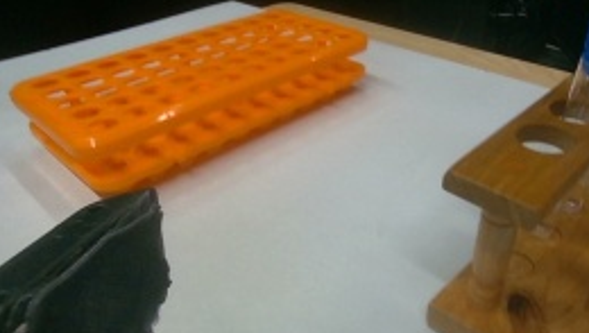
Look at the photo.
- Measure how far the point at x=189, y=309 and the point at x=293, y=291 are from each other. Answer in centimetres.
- 5.0 cm.
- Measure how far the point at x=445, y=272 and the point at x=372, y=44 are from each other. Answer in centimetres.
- 34.1 cm.
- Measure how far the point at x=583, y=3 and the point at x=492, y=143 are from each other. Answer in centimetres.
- 186.7 cm.
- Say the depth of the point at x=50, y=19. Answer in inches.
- 44.1 in.
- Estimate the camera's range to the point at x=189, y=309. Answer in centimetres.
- 23.9 cm.
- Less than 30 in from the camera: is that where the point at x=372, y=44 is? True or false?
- True.
